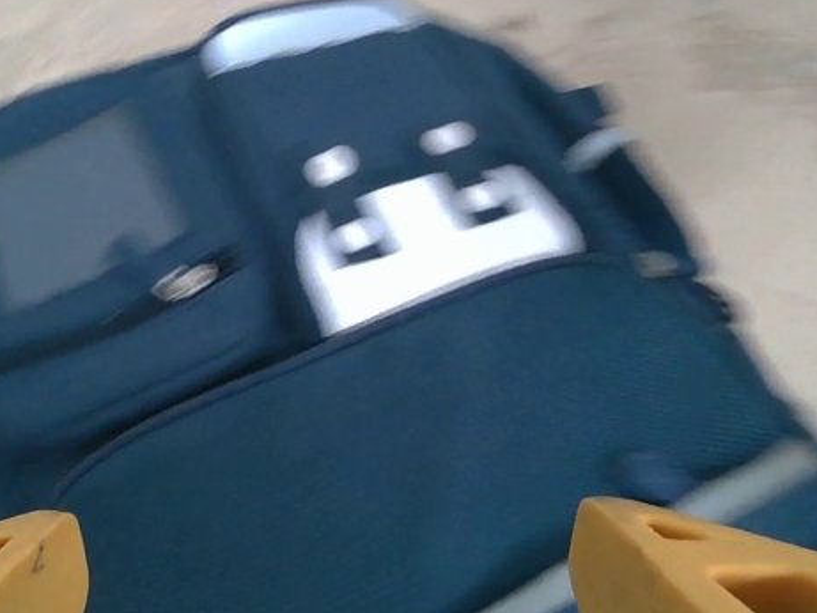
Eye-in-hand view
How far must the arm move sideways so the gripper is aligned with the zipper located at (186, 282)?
Left by 5.6 cm.
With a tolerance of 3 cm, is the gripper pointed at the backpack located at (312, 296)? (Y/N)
N.
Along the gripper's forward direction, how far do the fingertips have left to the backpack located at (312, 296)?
About 16.8 cm.
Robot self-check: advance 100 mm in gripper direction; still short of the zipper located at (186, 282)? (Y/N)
Y.
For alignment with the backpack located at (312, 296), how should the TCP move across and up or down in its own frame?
Left by 0.6 cm / down by 4.8 cm.
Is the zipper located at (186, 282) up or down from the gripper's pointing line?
Down.
